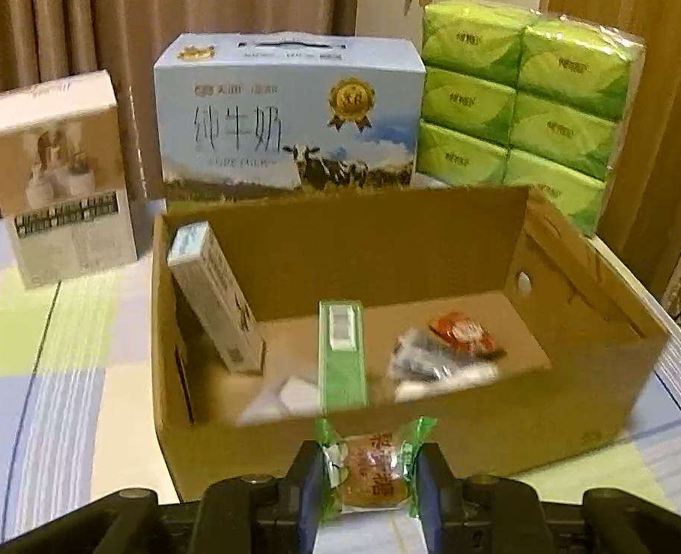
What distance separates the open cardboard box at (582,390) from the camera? 33.5 centimetres
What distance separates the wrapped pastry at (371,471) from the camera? 13.7 centimetres
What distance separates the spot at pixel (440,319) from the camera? 51.7 centimetres
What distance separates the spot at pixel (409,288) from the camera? 52.9 centimetres
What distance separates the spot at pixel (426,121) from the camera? 71.9 centimetres
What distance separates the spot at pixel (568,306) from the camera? 44.9 centimetres
